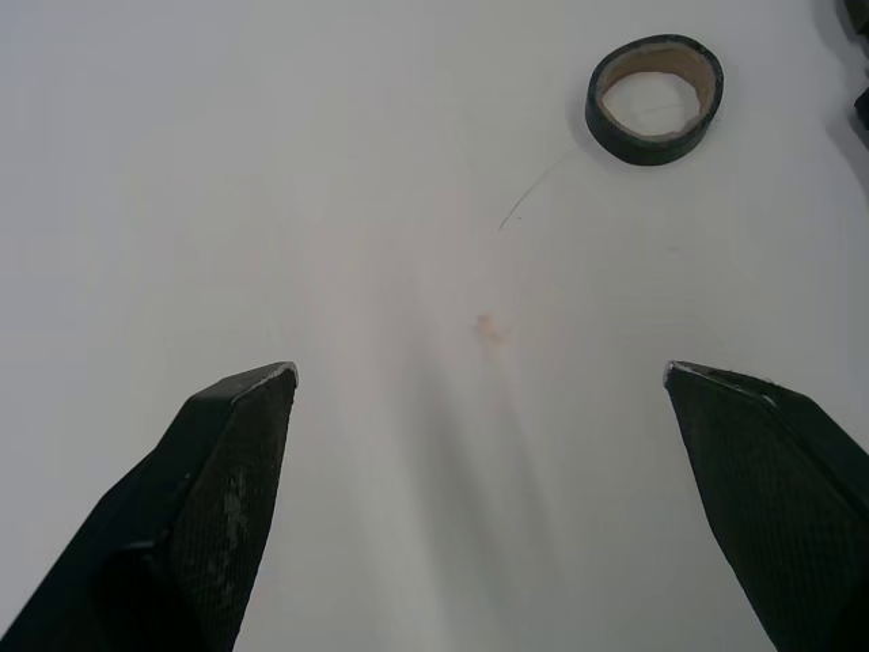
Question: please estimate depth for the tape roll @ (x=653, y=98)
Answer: That's 18.3 centimeters.

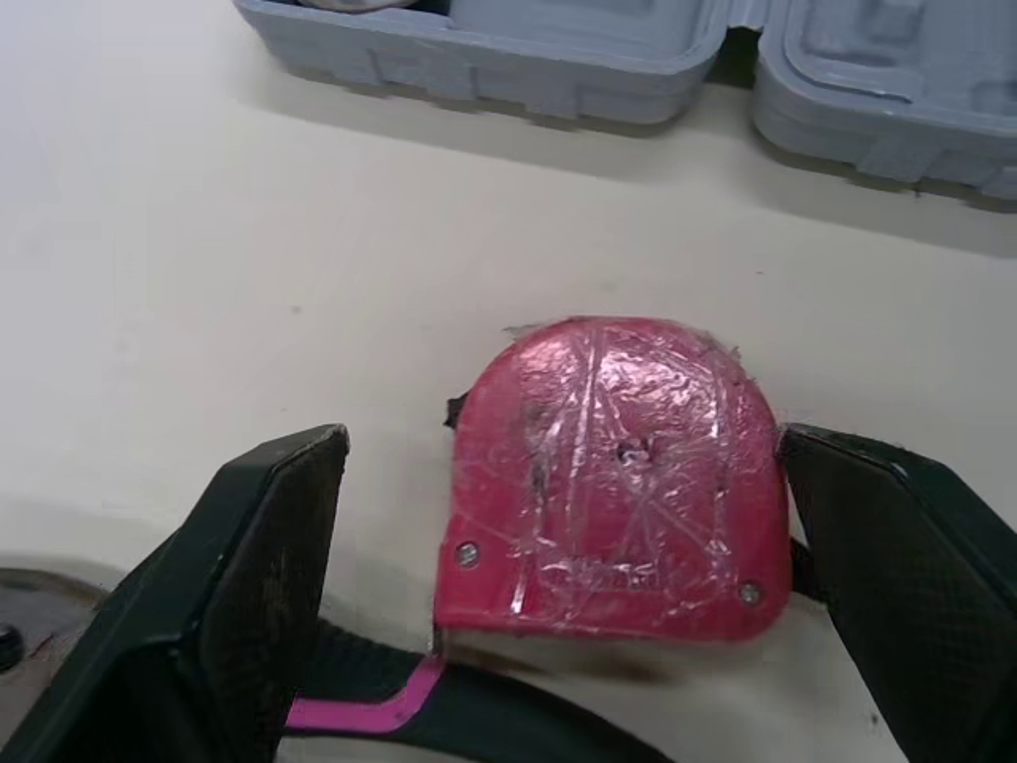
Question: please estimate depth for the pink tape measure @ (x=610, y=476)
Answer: That's 9.9 centimeters.

